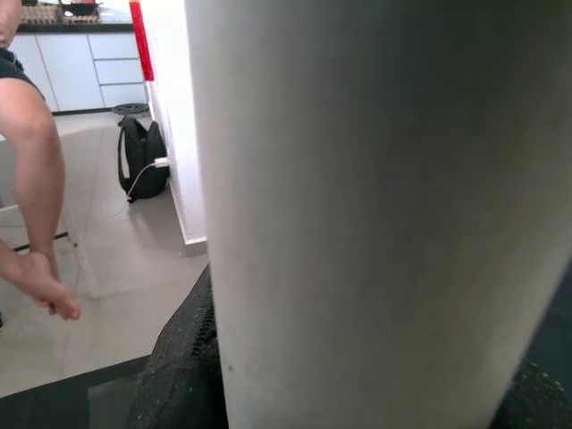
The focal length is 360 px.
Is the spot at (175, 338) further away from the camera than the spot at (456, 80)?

Yes.

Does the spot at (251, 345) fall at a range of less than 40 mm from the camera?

No.

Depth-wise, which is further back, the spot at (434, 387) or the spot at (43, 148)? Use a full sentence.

Between the spot at (434, 387) and the spot at (43, 148), the greater distance from the camera belongs to the spot at (43, 148).

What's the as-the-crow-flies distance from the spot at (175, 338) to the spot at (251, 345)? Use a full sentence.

A string stretched from the spot at (175, 338) to the spot at (251, 345) would measure 16 mm.

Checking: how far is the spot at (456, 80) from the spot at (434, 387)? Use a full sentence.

In the real scene, the spot at (456, 80) and the spot at (434, 387) are separated by 49 mm, point to point.

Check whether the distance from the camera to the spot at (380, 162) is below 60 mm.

Yes.

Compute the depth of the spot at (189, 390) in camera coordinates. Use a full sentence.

The spot at (189, 390) appears at a camera distance of 61 mm.

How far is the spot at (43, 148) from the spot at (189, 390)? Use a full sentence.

The distance separating the spot at (43, 148) and the spot at (189, 390) is roughly 996 mm.

